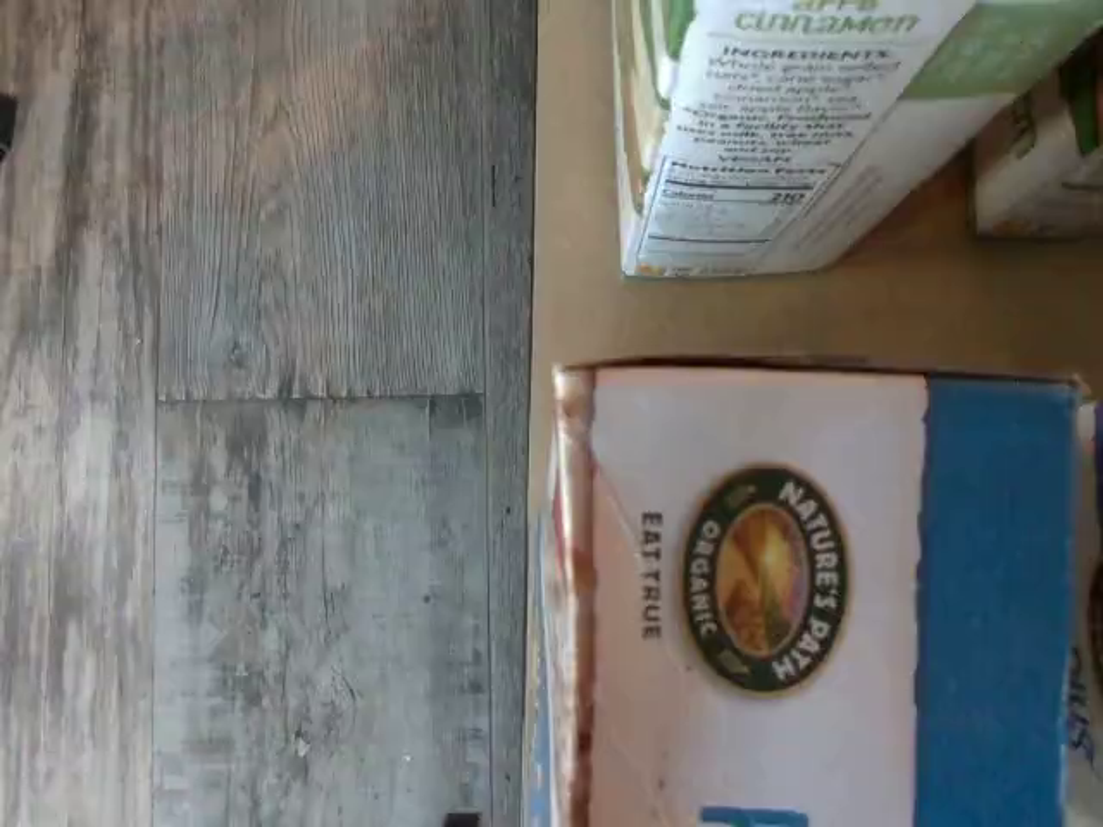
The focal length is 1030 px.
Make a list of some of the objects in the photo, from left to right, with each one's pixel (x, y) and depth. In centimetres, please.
- green and white box: [754, 136], 19.6 cm
- blue and white box: [769, 595], 13.4 cm
- green and white box: [1040, 162], 27.9 cm

